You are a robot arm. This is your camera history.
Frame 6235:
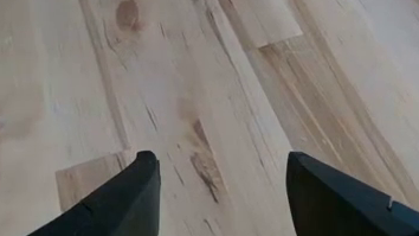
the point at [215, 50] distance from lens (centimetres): 25.5
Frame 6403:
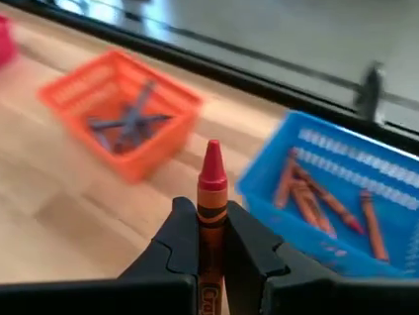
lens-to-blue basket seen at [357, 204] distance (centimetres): 31.5
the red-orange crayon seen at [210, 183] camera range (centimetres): 8.6
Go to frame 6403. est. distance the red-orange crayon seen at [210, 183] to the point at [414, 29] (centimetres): 269.2
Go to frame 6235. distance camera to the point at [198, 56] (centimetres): 25.3
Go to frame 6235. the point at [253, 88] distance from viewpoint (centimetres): 24.1
